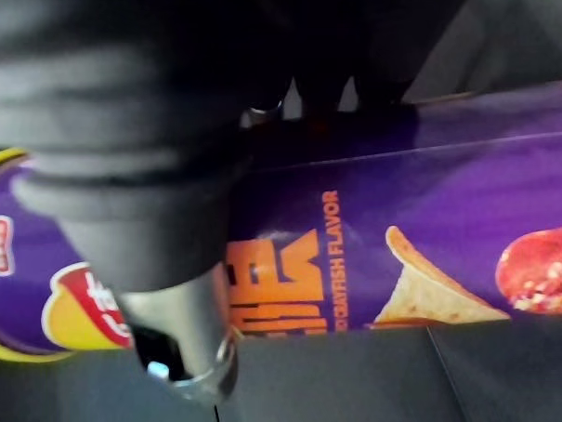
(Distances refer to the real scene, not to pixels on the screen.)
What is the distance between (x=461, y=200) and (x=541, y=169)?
0.021m

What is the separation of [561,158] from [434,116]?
0.105 ft

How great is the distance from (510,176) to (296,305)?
66mm

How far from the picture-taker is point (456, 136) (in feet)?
0.251

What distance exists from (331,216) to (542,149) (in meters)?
0.056

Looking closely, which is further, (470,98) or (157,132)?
(470,98)

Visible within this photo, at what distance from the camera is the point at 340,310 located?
8.3 centimetres

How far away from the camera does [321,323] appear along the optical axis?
0.278 ft

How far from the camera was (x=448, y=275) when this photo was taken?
0.080 meters

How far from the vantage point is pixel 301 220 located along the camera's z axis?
0.250 feet

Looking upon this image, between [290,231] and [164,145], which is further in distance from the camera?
[290,231]

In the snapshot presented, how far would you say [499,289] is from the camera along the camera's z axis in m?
0.081

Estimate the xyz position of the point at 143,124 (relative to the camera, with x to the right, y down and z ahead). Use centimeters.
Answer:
(-2.2, -1.4, 4.5)

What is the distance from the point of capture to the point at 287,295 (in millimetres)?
81

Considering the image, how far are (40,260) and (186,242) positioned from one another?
5.6 centimetres

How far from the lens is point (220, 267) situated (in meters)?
0.068

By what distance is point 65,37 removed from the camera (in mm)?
38

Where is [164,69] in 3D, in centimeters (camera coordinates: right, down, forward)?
(-1.8, -2.2, 4.4)

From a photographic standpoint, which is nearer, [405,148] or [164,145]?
[164,145]

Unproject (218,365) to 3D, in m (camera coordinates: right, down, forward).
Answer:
(-0.017, 0.041, 0.074)
